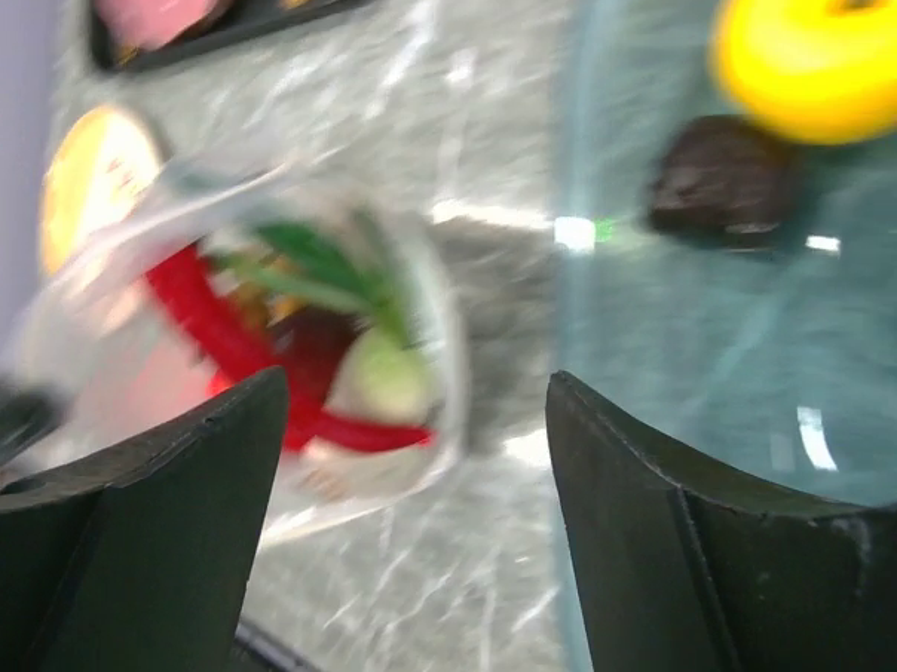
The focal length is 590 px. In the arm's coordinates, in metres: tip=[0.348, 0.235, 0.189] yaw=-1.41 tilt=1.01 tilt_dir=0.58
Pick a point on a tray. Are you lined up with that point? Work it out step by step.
Tray: at (719, 346)
Going straight down, the gripper lands at: (616, 351)
Offset right in the image ≈ 0.048 m
Offset up in the image ≈ 0.004 m
Image right, in the arm's axes = (cos(yaw), sin(yaw)) = (cos(-1.41), sin(-1.41)) = (0.160, -0.987)
Image up, in the arm's axes = (-sin(yaw), cos(yaw)) = (0.987, 0.160)
Move = offset right * image right + offset up * image up = 0.048 * (0.160, -0.987) + 0.004 * (0.987, 0.160) = (0.012, -0.047) m
New position = tip + move = (0.348, 0.235) + (0.012, -0.047) = (0.360, 0.188) m
Length of the move = sqrt(0.012^2 + (-0.047)^2) = 0.049 m
Lined up (within 0.02 m)? 0.049 >= 0.02, so no
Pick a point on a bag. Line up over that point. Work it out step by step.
Bag: at (288, 331)
Going straight down, the gripper lands at: (616, 351)
Offset right in the image ≈ -0.114 m
Offset up in the image ≈ 0.010 m
Image right, in the arm's axes = (cos(yaw), sin(yaw)) = (cos(-1.41), sin(-1.41)) = (0.160, -0.987)
Image up, in the arm's axes = (-sin(yaw), cos(yaw)) = (0.987, 0.160)
Move = offset right * image right + offset up * image up = -0.114 * (0.160, -0.987) + 0.010 * (0.987, 0.160) = (-0.008, 0.114) m
New position = tip + move = (0.348, 0.235) + (-0.008, 0.114) = (0.340, 0.349) m
Length of the move = sqrt((-0.008)^2 + 0.114^2) = 0.114 m
Lined up to begin with (within 0.02 m)? 0.114 >= 0.02, so no
